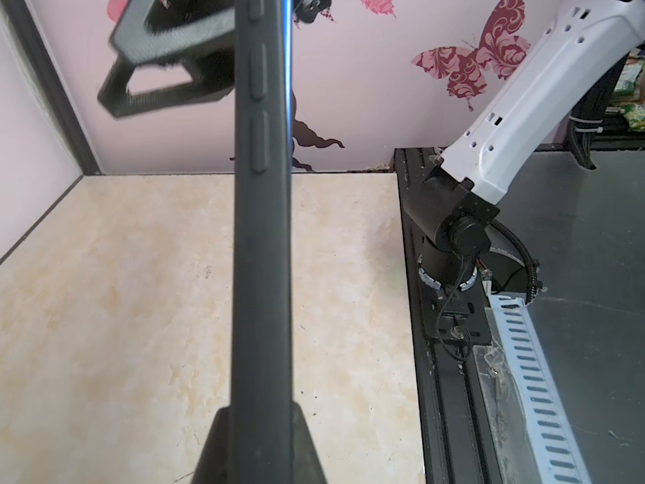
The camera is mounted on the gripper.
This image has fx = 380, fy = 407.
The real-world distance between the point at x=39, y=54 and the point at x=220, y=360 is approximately 0.726 metres.
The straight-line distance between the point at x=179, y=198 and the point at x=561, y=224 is 0.630 metres.
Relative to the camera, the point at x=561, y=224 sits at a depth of 0.610 metres.
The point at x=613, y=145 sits 0.745 metres from the camera.
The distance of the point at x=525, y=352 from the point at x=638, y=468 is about 0.113 metres.
